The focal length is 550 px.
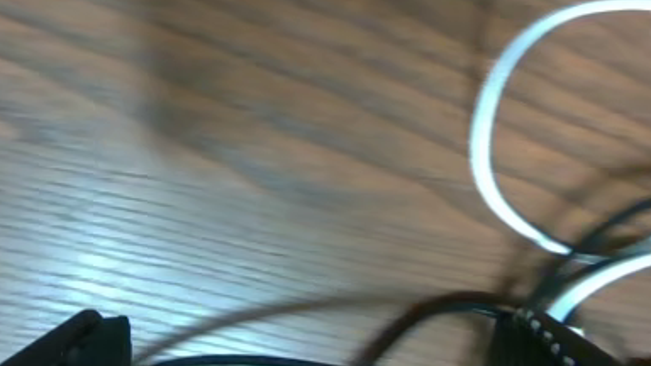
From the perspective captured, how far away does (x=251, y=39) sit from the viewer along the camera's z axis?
0.536 ft

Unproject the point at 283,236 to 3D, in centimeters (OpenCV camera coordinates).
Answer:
(-1.4, 1.7, 18.1)

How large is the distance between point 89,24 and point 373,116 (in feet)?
0.294

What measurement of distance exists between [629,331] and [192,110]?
0.606 feet

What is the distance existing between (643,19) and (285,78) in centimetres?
12.5

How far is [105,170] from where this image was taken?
0.541 ft

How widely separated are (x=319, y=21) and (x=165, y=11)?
0.046 meters

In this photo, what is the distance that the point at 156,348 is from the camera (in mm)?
183

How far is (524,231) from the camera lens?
0.197 meters

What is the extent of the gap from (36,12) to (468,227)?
15.2 cm

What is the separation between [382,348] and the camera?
0.652 feet

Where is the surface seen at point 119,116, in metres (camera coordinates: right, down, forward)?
(-0.061, -0.020, 0.162)

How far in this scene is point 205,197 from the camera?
173 mm

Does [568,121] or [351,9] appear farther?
[568,121]

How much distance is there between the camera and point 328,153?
6.96 inches

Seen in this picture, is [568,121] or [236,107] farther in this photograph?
[568,121]

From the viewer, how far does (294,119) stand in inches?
6.77

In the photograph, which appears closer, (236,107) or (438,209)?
(236,107)

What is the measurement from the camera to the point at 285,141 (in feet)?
0.568

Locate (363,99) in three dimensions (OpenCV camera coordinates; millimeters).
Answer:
(12, -27, 175)
